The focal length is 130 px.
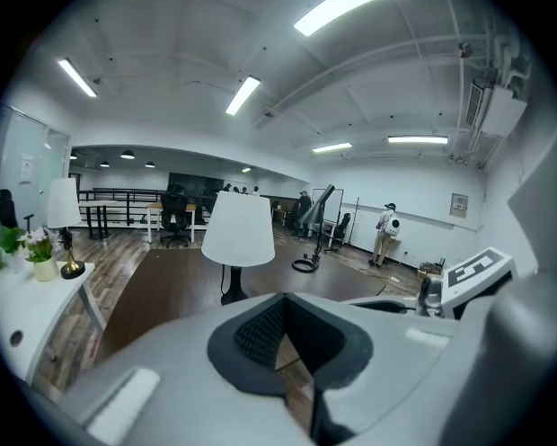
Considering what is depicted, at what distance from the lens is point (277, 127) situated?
3.510 meters

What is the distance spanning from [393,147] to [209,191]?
5826 millimetres

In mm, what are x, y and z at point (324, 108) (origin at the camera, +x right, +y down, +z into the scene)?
(981, -2501, 2359)

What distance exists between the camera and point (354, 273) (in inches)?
28.93

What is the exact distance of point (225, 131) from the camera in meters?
3.216

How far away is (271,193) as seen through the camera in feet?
18.493

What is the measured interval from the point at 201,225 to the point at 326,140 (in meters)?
4.301

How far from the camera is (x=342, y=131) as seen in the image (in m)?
3.039

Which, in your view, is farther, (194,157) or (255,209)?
(194,157)

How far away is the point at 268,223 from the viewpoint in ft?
1.192

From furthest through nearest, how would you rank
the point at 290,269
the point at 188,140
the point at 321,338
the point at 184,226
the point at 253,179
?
the point at 253,179 > the point at 188,140 > the point at 184,226 > the point at 290,269 > the point at 321,338

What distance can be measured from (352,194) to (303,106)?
281.3 centimetres

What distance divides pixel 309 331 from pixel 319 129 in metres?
4.274

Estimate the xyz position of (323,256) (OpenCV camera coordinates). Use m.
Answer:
(0.342, 0.254, 0.973)

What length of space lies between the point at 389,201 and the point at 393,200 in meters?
0.100

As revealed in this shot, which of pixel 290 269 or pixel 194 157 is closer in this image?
pixel 290 269

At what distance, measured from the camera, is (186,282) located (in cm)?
44.1

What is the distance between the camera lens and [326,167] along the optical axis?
15.067ft

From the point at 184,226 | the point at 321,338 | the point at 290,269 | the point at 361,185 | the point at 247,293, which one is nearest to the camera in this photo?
the point at 321,338

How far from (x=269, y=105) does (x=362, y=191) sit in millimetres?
3420

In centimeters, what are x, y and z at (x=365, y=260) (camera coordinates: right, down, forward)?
(216.6, 92.8, 296.7)

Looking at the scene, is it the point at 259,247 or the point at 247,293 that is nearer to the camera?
the point at 259,247

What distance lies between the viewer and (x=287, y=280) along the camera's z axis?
603mm
